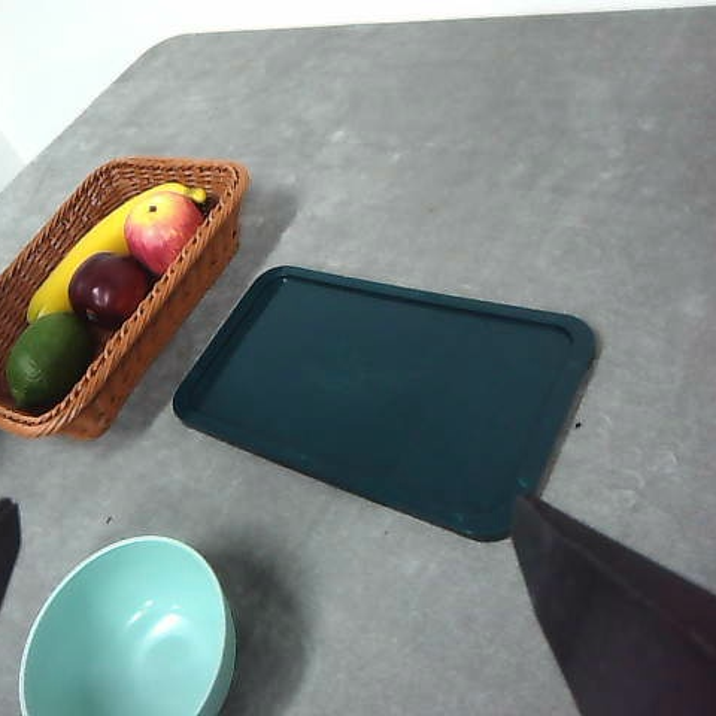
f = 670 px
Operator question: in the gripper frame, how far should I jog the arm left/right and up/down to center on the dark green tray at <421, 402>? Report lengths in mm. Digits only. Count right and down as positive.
101, 114
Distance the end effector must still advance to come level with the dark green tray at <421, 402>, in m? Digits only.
0.293
